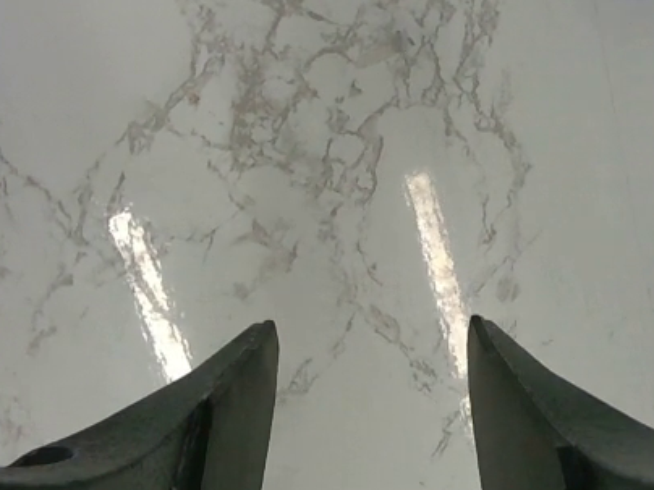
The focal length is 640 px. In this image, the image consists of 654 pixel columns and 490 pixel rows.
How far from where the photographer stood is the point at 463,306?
319 millimetres

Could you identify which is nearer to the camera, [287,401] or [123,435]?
[123,435]

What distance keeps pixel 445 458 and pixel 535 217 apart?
0.135 metres

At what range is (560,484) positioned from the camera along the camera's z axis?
0.073 metres

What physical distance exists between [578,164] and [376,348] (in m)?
0.140

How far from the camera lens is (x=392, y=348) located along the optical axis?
31.7 cm

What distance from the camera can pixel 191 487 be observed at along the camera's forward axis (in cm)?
8.3

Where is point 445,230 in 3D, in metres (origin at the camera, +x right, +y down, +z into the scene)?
(0.059, -0.007, 0.313)

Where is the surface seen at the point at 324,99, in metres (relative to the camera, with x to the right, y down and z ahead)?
(-0.001, -0.068, 0.298)

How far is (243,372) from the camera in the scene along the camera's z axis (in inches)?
4.41

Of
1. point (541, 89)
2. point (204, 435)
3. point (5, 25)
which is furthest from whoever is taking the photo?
point (541, 89)

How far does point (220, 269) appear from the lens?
0.301m

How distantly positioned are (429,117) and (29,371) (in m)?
0.219

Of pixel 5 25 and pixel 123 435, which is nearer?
pixel 123 435

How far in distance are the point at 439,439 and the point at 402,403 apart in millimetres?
29

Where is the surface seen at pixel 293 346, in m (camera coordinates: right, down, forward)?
(-0.016, 0.050, 0.310)

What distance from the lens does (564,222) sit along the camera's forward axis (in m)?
0.321

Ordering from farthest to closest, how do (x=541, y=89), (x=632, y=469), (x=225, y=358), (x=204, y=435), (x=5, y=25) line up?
(x=541, y=89) > (x=5, y=25) > (x=225, y=358) > (x=204, y=435) > (x=632, y=469)

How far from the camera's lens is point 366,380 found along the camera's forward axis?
317mm

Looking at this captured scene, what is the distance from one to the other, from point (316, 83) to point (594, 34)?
144 millimetres

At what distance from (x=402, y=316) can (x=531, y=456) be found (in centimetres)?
22.8

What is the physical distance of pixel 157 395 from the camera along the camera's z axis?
0.332 feet

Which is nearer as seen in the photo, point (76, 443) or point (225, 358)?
point (76, 443)
